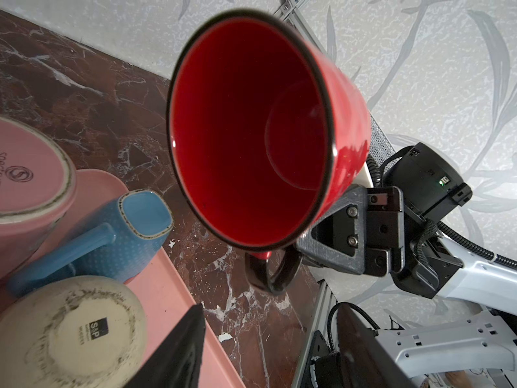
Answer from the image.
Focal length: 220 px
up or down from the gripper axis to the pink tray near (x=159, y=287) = down
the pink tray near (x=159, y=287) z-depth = 29 cm
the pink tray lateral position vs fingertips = left: 15 cm
